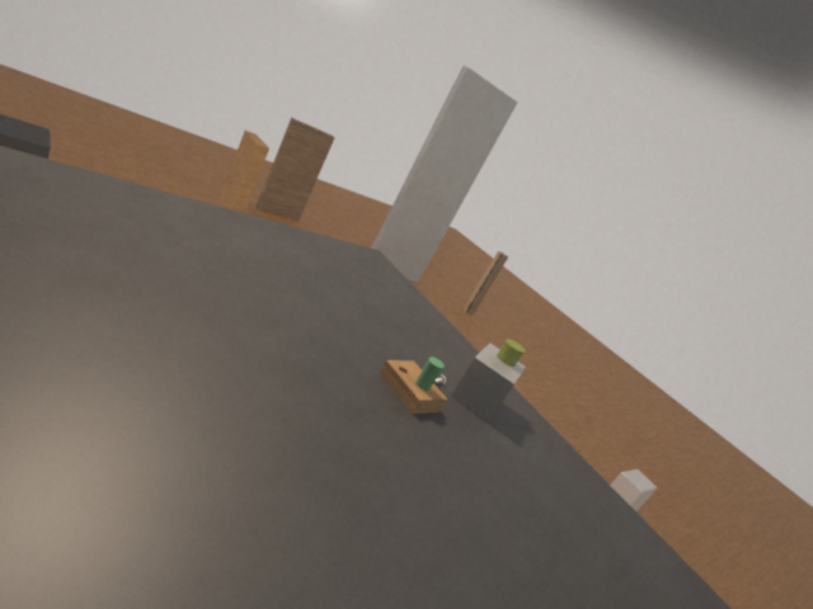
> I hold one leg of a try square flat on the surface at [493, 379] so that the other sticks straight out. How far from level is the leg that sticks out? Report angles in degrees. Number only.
1
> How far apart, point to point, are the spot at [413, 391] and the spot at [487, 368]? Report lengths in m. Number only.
0.092
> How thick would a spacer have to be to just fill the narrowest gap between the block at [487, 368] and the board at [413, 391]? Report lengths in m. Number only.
0.040
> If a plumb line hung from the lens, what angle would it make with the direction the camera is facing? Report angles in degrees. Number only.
71
